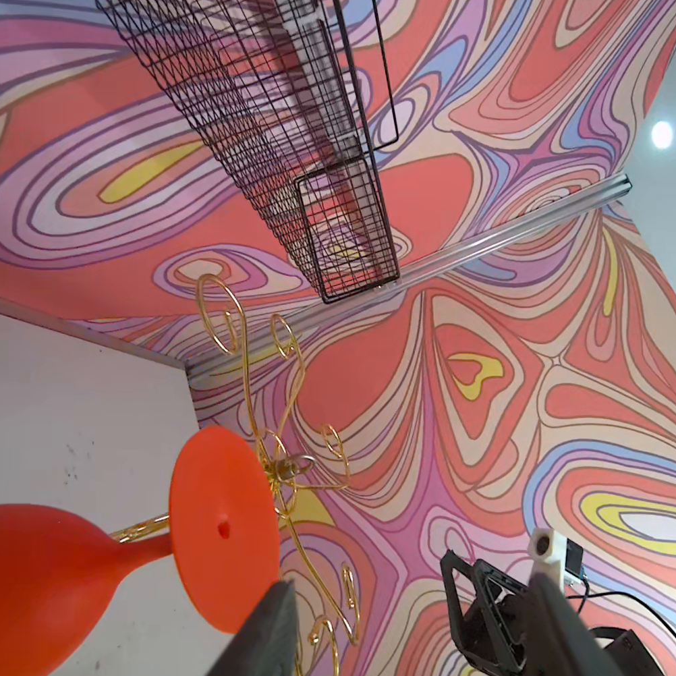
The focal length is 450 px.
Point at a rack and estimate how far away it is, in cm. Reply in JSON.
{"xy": [233, 28], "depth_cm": 39.1}
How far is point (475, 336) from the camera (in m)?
0.894
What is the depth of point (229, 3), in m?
0.372
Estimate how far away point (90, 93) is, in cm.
39.5
